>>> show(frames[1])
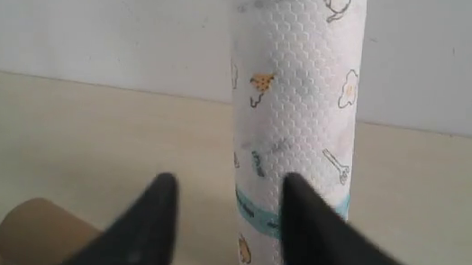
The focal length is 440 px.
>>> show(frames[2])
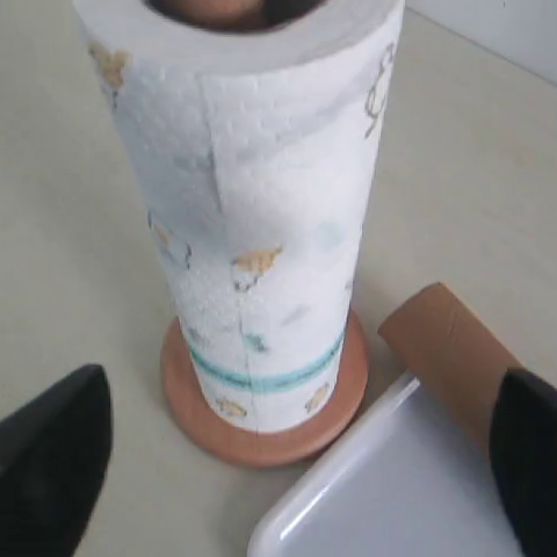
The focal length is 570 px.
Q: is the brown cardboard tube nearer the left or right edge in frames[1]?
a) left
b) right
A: a
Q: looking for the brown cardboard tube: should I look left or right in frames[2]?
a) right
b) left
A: a
